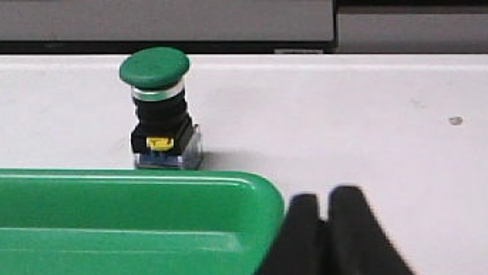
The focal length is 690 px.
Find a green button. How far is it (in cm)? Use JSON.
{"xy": [158, 67], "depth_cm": 38.4}
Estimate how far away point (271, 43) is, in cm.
55.9
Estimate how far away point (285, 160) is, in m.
0.429
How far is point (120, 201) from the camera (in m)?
0.378
